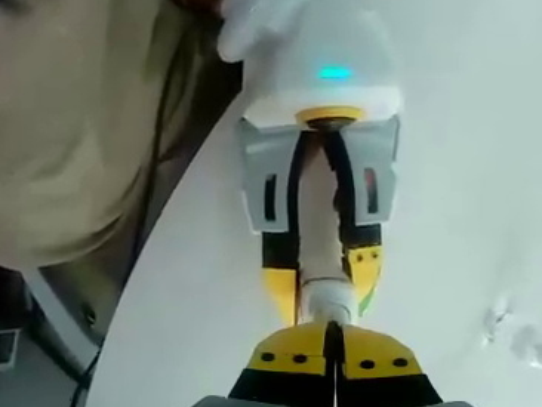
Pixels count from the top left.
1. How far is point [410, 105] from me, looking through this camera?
0.227 m.
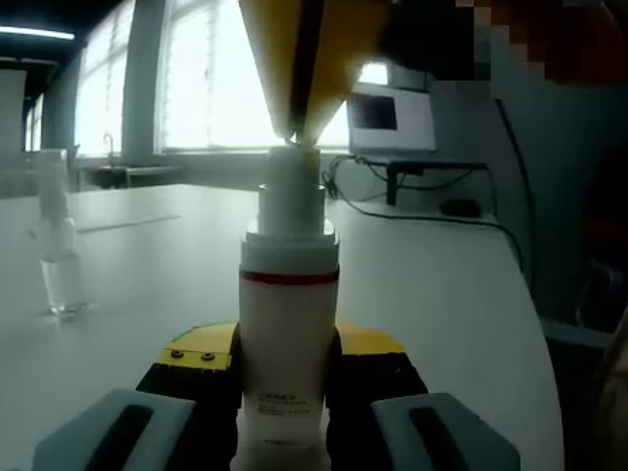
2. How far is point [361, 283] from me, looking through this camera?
0.274 m.
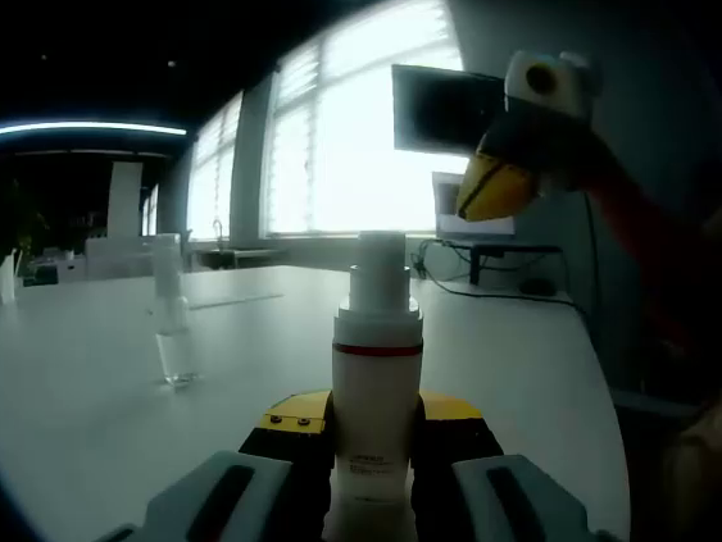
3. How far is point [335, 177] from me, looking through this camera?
1.639 m.
